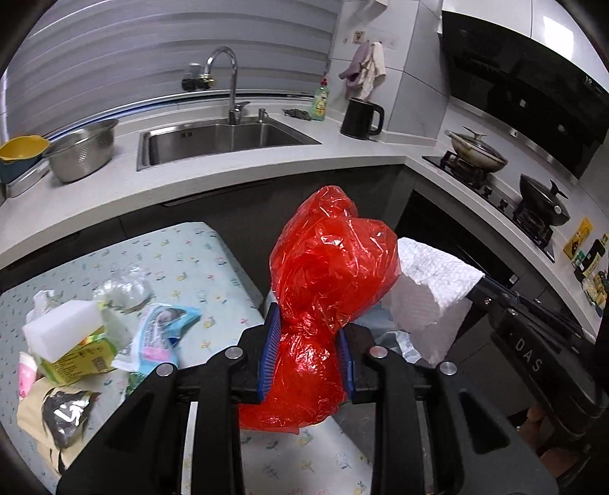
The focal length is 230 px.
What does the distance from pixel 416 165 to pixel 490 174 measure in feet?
2.074

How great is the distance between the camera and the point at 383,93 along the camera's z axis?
0.844m

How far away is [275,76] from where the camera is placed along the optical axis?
0.932 metres

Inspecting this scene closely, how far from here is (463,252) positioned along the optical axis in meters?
0.808

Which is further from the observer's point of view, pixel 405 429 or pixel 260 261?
pixel 260 261

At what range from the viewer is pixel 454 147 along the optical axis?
885 mm

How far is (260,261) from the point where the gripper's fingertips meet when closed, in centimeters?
67.3

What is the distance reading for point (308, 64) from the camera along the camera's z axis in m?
0.962

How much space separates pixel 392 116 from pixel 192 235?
0.939 metres

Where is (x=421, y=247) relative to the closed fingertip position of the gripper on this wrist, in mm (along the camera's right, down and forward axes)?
(91, -35, 37)

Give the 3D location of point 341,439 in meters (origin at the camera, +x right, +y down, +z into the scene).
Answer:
(0.043, 0.226, 0.204)

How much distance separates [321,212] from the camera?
0.127 m

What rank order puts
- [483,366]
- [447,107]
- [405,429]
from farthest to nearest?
[447,107] → [483,366] → [405,429]

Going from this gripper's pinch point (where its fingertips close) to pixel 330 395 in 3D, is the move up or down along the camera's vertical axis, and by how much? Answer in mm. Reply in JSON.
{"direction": "down", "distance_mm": 36}

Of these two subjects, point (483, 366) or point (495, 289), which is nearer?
point (495, 289)

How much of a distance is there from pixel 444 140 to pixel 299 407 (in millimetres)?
1582

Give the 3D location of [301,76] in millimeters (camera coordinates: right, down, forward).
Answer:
(-20, -902, 1002)

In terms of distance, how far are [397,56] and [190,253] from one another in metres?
1.080

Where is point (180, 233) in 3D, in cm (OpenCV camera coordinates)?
(-24.4, -2.6, 41.3)

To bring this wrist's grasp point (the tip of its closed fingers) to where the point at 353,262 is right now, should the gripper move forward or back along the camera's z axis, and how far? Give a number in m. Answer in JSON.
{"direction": "back", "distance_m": 0.025}

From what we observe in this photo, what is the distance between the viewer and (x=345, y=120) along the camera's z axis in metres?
0.879

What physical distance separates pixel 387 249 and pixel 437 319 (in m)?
0.069

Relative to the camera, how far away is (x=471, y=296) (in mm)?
127

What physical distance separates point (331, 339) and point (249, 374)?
1.74 inches

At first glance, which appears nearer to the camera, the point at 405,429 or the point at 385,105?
the point at 405,429

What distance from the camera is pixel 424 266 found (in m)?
0.158

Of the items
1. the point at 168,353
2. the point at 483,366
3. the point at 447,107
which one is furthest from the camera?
the point at 447,107
